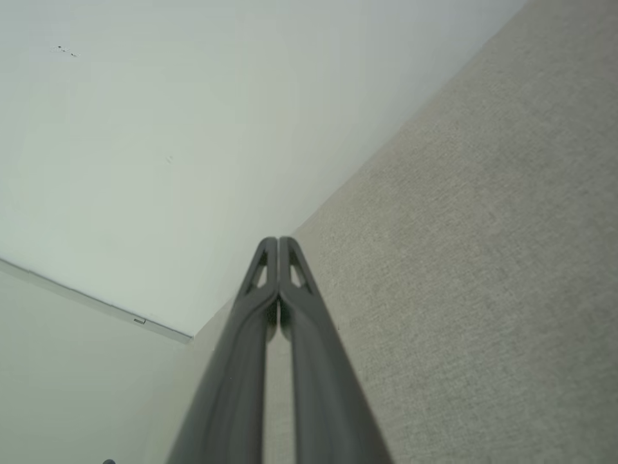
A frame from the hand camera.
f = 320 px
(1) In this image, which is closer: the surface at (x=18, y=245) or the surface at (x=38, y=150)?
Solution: the surface at (x=38, y=150)
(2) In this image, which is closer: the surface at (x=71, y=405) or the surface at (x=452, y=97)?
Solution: the surface at (x=452, y=97)
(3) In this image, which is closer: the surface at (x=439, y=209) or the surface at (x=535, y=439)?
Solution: the surface at (x=535, y=439)
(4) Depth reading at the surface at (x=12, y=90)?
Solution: around 21 inches
